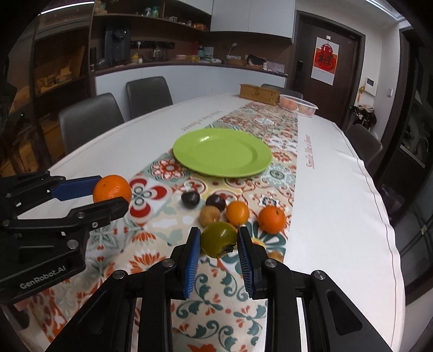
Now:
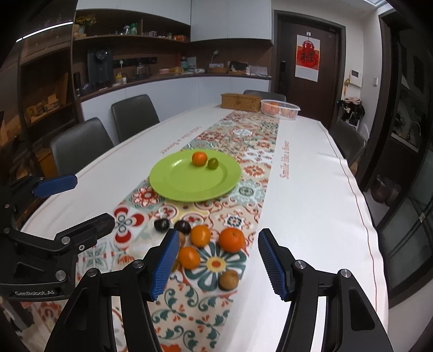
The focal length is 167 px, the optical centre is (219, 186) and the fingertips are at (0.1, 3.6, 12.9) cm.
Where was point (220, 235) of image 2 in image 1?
[259, 214]
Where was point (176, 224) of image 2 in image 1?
[208, 199]
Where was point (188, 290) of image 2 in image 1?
[224, 277]
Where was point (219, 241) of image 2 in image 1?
[258, 220]
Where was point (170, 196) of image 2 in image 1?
[198, 169]
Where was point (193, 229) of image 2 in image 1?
[230, 205]
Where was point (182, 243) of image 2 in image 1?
[217, 220]
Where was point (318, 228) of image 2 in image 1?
[345, 217]
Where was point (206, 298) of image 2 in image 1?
[245, 285]
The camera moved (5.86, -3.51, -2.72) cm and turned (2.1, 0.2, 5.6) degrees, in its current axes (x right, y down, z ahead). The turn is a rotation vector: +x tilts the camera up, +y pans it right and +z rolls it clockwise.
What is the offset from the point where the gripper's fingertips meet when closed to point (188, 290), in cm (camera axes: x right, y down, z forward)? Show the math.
Match in image 1: (224, 277)
Lens distortion: too large to triangulate
Estimated depth ≈ 19.6 cm
Right of the camera ≈ -4.3 cm
Down from the camera ≈ 14.5 cm
Offset = (right, down, depth) − fingertips = (-4.3, 14.5, 19.6) − (0.1, 3.6, 12.9) = (-4.4, 10.9, 6.7) cm
If I closed now, would that point be between the fingertips? no
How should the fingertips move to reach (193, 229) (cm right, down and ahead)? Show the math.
Match in image 1: (230, 205)
Lens distortion: small
Corrected for the turn = (230, 205) rotated by (-2.1, -0.2, -5.6) degrees = (232, 210)
Disparity in x = 232 − 193 = 39 px
Pixels from centre = 232 − 219 = 13 px
Depth = (focal length × move right − pixels from centre × move ahead) / disparity = (167 × 5.86 − 13 × (-2.72)) / 39 = (978.62 − (-35.36)) / 39 = 1013.98 / 39 = 26.0 cm
Right of the camera ≈ -4.0 cm
Down from the camera ≈ 6.9 cm
Offset = (right, down, depth) − fingertips = (-4.0, 6.9, 26.0) − (0.1, 3.6, 12.9) = (-4.1, 3.3, 13.1) cm
If I closed now, would that point be between the fingertips? no
